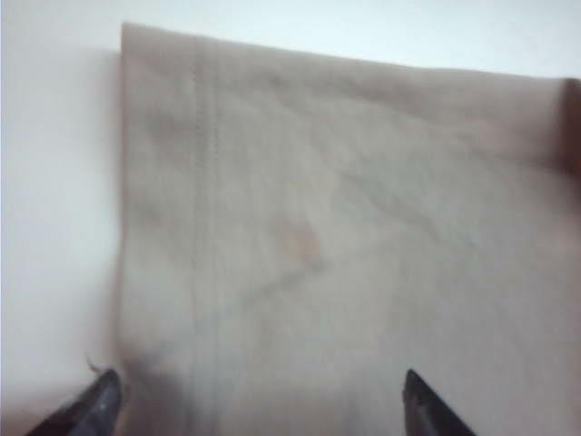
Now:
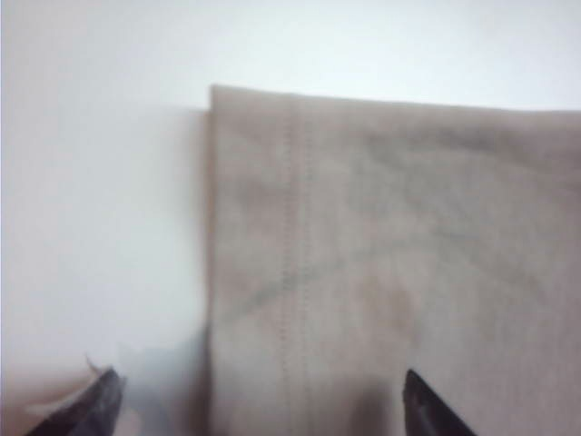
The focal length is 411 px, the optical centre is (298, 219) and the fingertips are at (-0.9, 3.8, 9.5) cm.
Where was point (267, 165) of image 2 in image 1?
[177, 100]
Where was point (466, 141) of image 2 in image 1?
[365, 92]
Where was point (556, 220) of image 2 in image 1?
[451, 169]
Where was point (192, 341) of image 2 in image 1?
[103, 270]
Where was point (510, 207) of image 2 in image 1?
[408, 155]
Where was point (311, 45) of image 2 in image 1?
out of view
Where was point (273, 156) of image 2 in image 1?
[183, 92]
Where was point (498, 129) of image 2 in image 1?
[395, 83]
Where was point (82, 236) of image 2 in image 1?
out of view
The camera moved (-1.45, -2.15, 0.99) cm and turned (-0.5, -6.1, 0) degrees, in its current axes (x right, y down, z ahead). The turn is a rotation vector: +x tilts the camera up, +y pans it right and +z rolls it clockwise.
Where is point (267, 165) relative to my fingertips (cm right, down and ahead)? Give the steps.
Match in image 1: (177, 100)
Lens distortion: small
Without the rotation = (177, 100) rotated by (0.5, 6.1, 0) degrees = (223, 99)
Shift in y = 99 - 165 = -66 px
Pixels from centre = 99 - 219 = -120 px
Depth = (focal length * move down - pixels from centre * move ahead) / shift = (411 * (-2.15) - (-120) * 0.99) / (-66) = (-883.65 - (-118.8)) / (-66) = -764.85 / (-66) = 11.6 cm
Right of the camera = (x - centre x) * depth / focal length = (267 - 298) * 11.6 / 411 = -0.9 cm
Down from the camera = (y - centre y) * depth / focal length = (165 - 219) * 11.6 / 411 = -1.5 cm
Offset = (right, down, depth) - fingertips = (-0.9, -1.5, 11.6) - (-0.9, 3.8, 9.5) = (0.0, -5.3, 2.1) cm
If I closed now, would that point be between the fingertips? no
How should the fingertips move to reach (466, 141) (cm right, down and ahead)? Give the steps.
Match in image 1: (365, 92)
Lens distortion: small
Without the rotation = (365, 92) rotated by (0.5, 6.1, 0) degrees = (411, 85)
Shift in y = 85 - 141 = -56 px
Pixels from centre = 85 - 219 = -134 px
Depth = (focal length * move down - pixels from centre * move ahead) / shift = (411 * (-2.15) - (-134) * 0.99) / (-56) = (-883.65 - (-132.66)) / (-56) = -750.99 / (-56) = 13.4 cm
Right of the camera = (x - centre x) * depth / focal length = (466 - 298) * 13.4 / 411 = 5.5 cm
Down from the camera = (y - centre y) * depth / focal length = (141 - 219) * 13.4 / 411 = -2.5 cm
Offset = (right, down, depth) - fingertips = (5.5, -2.5, 13.4) - (-0.9, 3.8, 9.5) = (6.4, -6.3, 3.9) cm
If I closed now, would that point be between the fingertips? no
